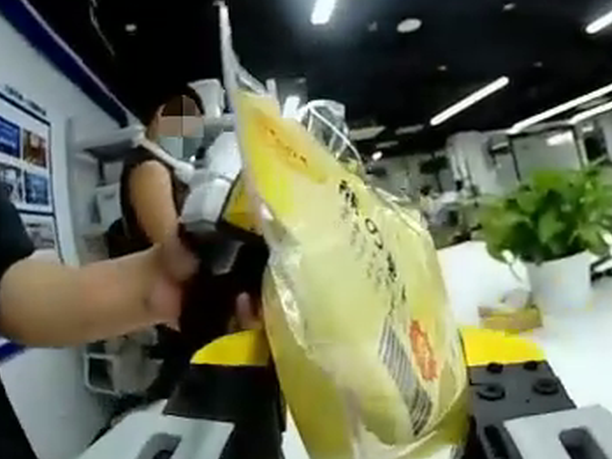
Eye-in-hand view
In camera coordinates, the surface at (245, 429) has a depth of 0.072 m.
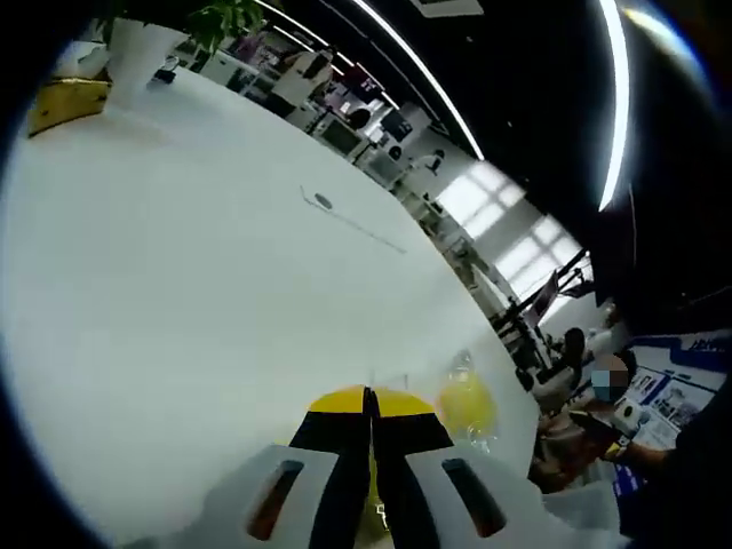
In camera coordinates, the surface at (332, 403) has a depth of 0.087 m.
